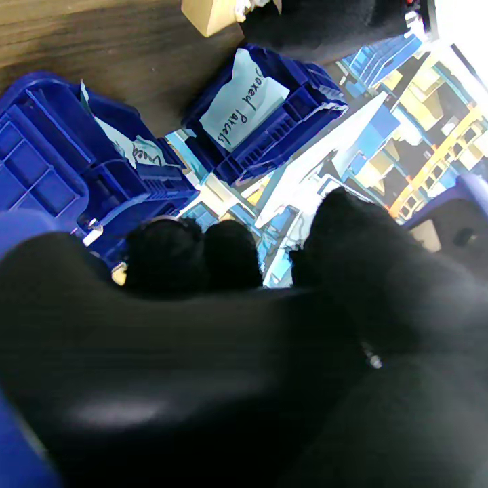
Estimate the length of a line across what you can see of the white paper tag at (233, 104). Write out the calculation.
Real span ≈ 12.1 cm
Edge pixels: (207, 132), (262, 74)
Span in the image = sqrt((262 - 207)^2 + (132 - 74)^2) = 80 px
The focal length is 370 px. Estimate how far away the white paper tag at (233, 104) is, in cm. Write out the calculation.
Depth = focal length * real span / span in the image = 370 * 12.1 / 80 = 56.0 cm
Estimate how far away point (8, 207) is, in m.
0.287
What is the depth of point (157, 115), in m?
0.551
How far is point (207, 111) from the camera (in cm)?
58.6
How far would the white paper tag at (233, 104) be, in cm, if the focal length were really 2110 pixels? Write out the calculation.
Depth = focal length * real span / span in the image = 2110 * 12.1 / 80 = 319.1 cm
